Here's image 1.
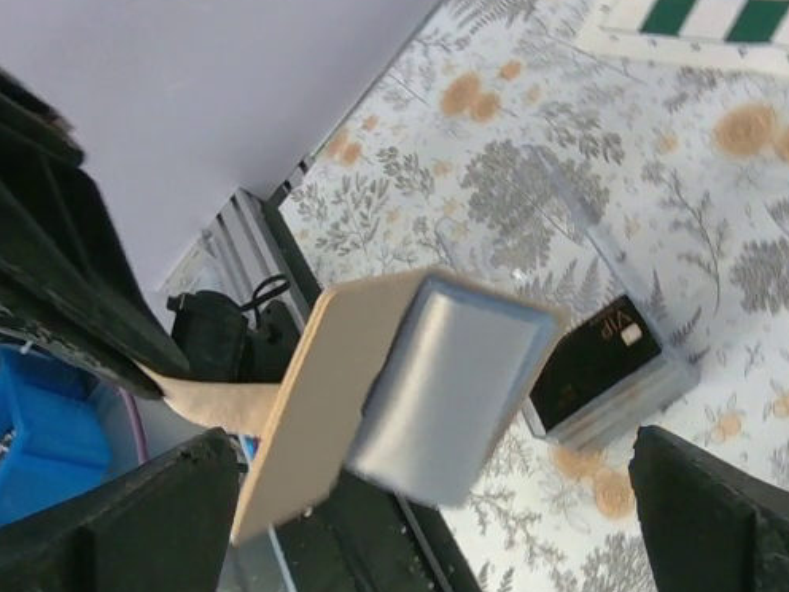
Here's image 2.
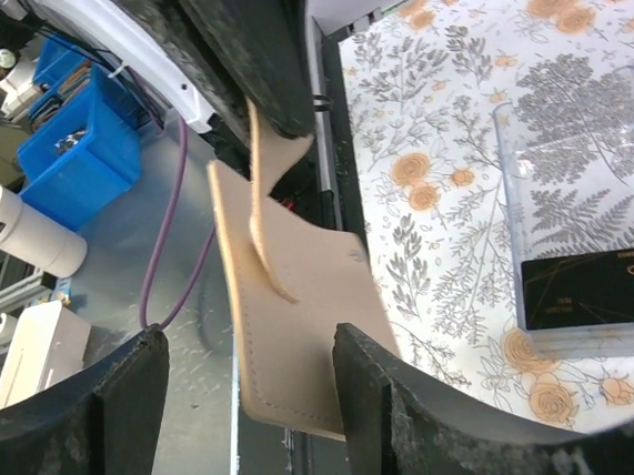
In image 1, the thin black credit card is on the right.
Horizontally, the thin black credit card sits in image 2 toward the right.
